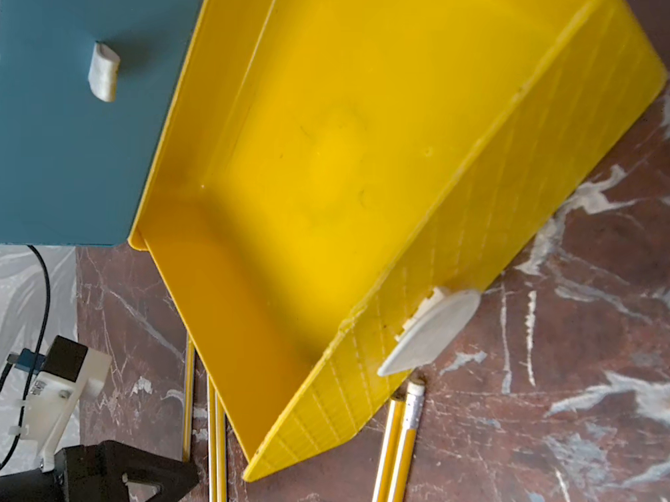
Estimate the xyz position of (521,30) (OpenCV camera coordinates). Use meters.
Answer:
(0.065, -0.073, 0.176)

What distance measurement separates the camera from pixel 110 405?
469mm

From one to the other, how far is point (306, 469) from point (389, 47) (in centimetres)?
20.9

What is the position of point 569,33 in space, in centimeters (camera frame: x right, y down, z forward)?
(4.8, -4.2, 10.3)

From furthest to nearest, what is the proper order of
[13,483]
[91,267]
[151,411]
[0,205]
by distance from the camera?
1. [91,267]
2. [151,411]
3. [13,483]
4. [0,205]

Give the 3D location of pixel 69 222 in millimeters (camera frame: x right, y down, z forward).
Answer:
(-133, -13, 211)

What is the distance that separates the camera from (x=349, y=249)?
0.23 m

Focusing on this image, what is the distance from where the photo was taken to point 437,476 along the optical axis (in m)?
0.20

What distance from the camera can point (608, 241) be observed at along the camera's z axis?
158 mm

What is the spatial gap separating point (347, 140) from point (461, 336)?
104 mm

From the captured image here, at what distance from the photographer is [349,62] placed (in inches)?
9.08

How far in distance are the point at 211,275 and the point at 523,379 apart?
168 millimetres

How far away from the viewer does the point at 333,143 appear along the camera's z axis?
9.31 inches

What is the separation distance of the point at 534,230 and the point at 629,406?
6.0cm

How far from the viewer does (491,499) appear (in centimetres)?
17.9

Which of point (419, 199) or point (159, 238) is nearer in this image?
point (419, 199)

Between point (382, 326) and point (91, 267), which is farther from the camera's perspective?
point (91, 267)

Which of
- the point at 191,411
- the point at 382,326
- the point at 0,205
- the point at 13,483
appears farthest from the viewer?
the point at 191,411

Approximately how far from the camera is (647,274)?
0.15 metres

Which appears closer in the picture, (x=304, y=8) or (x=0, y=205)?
(x=0, y=205)

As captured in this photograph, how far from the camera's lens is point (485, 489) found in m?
0.18

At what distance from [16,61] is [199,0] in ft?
0.24
